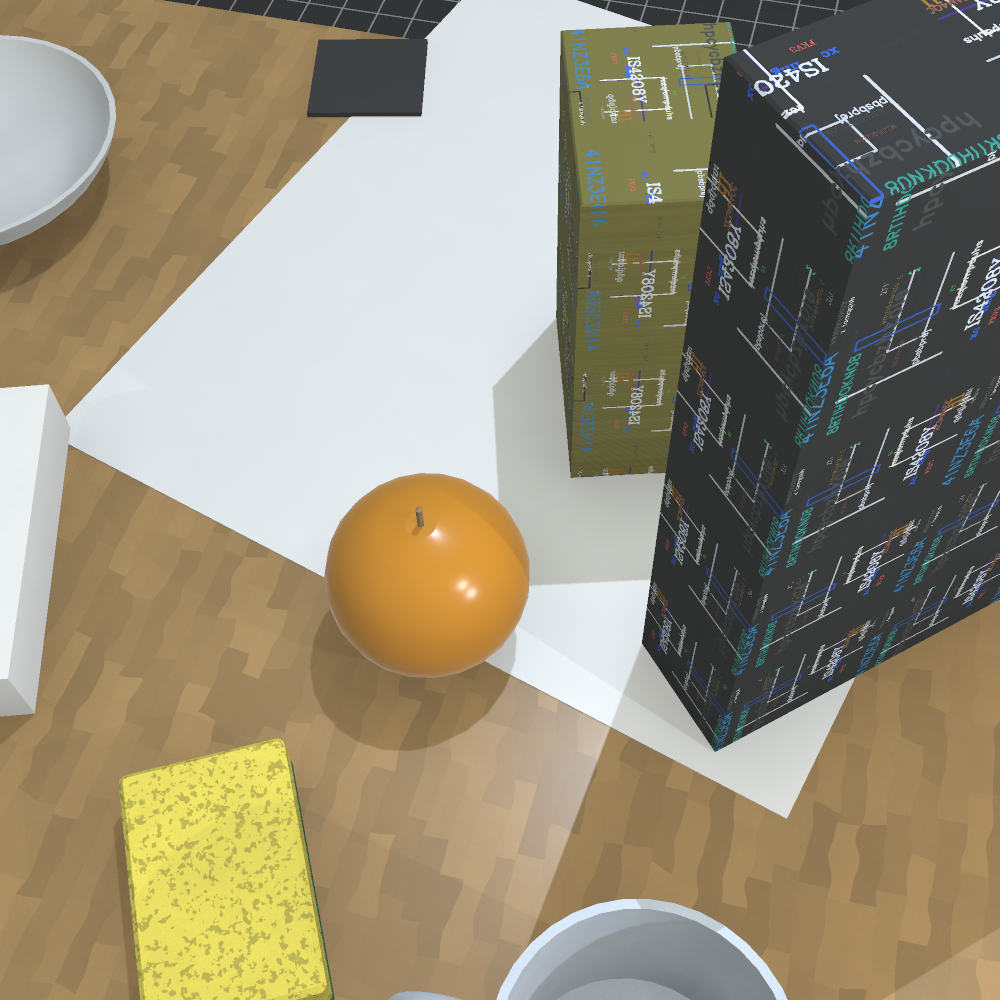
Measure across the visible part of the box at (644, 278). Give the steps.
Physical span ≈ 18.8 cm
Endpoints: (641, 473), (648, 26)
Span in pixels = √((648 − 641)² + (473 − 26)²) = 447 px
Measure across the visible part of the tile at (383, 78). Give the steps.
Physical span ≈ 6.3 cm
Endpoints: (312, 78), (424, 78)
Span in pixels = 424 − 312 = 112 px
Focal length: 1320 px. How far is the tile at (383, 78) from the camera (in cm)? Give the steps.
Depth = focal length × physical span ÷ span in pixels = 1320 × 6.3 ÷ 112 = 74.2 cm
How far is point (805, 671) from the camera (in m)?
0.492
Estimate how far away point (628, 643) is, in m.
0.542
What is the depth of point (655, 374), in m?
0.529
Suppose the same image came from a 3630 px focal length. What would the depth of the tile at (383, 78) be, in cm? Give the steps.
Depth = focal length × physical span ÷ span in pixels = 3630 × 6.3 ÷ 112 = 204.2 cm
